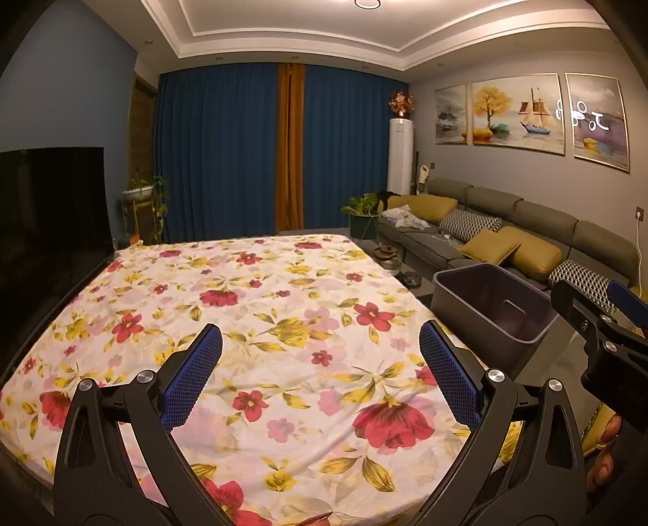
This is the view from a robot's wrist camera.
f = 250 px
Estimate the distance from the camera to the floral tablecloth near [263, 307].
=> about 42 cm
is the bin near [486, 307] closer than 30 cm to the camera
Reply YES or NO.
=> NO
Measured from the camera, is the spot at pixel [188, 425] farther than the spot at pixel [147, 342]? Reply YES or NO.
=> NO
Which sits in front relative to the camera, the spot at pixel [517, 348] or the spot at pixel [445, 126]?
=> the spot at pixel [517, 348]
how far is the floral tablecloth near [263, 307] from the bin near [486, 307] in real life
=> about 50 cm
